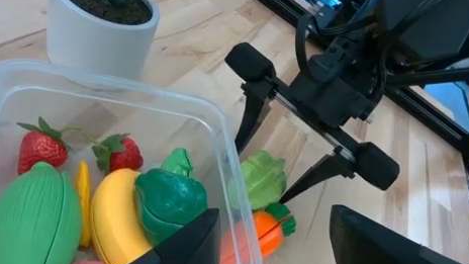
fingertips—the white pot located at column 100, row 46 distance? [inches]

10.0 in

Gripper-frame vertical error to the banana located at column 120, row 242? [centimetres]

6.5 cm down

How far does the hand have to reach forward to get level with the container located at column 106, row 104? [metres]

0.156 m

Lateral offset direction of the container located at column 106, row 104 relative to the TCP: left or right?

left

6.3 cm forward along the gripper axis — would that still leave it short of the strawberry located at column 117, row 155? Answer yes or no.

yes

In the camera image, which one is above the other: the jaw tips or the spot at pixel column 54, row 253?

the jaw tips

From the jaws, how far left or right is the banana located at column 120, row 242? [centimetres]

9.0 cm left

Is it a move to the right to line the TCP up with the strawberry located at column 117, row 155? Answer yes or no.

no

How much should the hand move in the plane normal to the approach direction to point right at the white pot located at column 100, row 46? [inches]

5.4 in left; 2.2 in up

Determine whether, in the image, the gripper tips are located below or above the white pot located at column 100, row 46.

below

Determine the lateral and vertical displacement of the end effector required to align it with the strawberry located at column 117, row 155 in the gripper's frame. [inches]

4.3 in left; 1.0 in down

